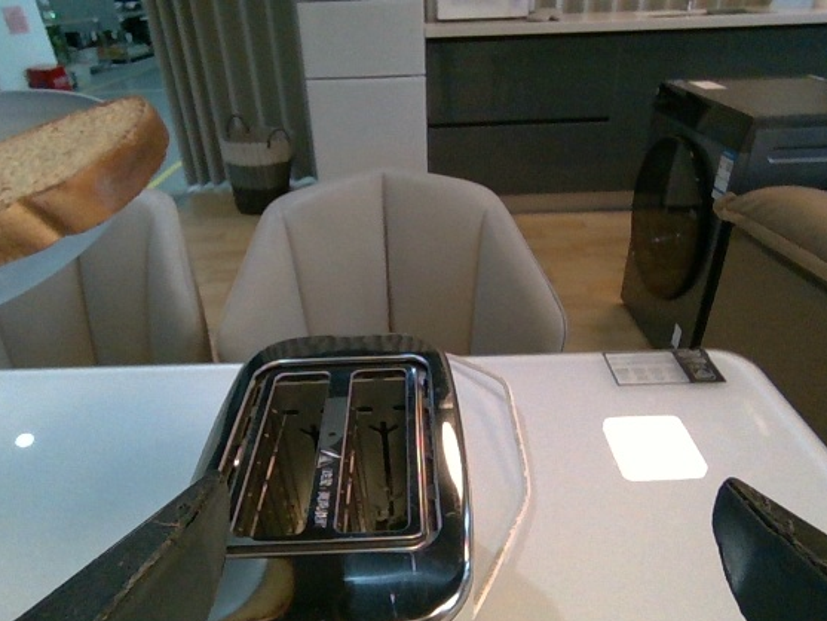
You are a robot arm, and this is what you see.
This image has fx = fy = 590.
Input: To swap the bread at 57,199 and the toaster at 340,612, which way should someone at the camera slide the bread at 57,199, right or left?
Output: right
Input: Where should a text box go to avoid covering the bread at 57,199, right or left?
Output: right
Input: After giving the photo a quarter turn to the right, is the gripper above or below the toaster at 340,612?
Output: below
